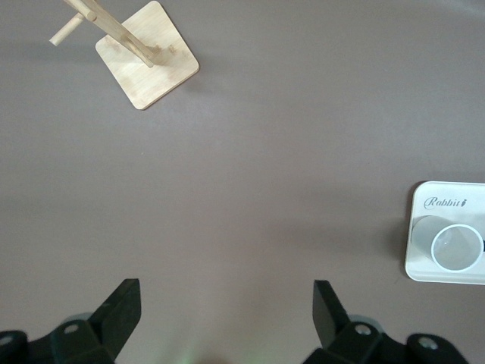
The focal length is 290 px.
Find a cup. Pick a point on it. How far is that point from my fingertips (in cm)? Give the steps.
Where the fingertips would meet: pixel (226, 296), depth ≈ 16.4 cm
Cup: pixel (453, 246), depth ≈ 59.5 cm
Forward = object depth − fingertip depth = 59.5 − 16.4 = 43.1 cm
Right of the fingertips ≈ 43.7 cm
Down from the fingertips ≈ 6.2 cm
Distance = √(forward² + right² + down²) = √(43.1² + 43.7² + 6.2²) = 61.7 cm
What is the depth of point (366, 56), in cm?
58.8
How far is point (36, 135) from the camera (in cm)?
63.5
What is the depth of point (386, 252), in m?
0.639
